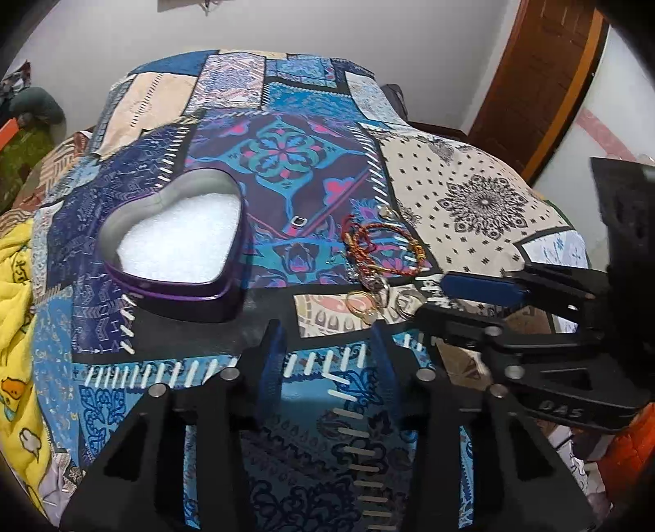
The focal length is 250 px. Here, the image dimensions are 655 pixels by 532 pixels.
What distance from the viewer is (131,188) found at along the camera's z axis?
16.7cm

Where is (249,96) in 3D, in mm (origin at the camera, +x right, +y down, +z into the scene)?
(-176, -369, 446)

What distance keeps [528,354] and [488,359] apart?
0.063 feet

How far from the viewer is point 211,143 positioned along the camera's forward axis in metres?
0.21

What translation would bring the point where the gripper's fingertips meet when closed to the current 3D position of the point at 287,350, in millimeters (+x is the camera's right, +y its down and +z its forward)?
(-21, 10, -6)

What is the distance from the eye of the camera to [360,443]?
0.10 meters

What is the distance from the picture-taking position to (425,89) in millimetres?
1406

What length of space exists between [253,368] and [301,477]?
2.46 inches

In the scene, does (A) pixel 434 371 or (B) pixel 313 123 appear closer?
(A) pixel 434 371

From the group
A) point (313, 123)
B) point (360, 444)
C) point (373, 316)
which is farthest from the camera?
point (313, 123)

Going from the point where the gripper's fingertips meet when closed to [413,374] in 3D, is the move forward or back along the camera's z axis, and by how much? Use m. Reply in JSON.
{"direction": "back", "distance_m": 0.053}

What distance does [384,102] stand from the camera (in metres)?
0.58

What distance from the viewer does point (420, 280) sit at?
0.568 ft

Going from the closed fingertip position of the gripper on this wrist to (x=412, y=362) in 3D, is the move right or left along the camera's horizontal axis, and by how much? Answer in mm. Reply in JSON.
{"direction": "right", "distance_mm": 32}

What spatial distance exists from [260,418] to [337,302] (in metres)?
0.09

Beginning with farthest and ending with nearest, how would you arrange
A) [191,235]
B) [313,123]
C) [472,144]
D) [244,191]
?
[472,144] → [313,123] → [244,191] → [191,235]

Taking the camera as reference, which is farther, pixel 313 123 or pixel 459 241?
pixel 313 123

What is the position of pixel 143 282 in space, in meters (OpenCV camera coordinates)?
(-0.090, 0.009, 0.097)

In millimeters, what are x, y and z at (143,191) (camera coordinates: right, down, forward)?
(-162, -63, 169)

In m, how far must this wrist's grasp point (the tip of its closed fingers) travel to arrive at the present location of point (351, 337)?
0.02

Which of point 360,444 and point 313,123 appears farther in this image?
point 313,123

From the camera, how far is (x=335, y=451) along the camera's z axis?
0.09m

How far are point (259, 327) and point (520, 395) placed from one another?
126 mm

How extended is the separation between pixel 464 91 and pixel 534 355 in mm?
2228

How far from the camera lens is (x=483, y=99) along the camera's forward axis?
144.3cm

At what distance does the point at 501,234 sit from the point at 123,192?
1.166ft

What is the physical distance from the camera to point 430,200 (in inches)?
9.78
